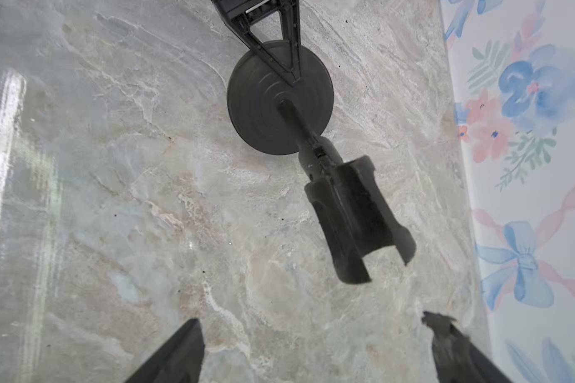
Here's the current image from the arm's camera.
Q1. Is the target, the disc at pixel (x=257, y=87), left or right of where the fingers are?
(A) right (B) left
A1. B

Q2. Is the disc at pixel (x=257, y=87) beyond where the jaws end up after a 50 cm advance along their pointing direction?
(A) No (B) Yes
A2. A

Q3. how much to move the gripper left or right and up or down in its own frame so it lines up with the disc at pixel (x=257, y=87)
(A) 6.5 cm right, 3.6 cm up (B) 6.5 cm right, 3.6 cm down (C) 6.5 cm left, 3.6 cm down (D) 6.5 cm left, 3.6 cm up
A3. D

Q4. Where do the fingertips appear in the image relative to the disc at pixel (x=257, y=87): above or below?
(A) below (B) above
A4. A

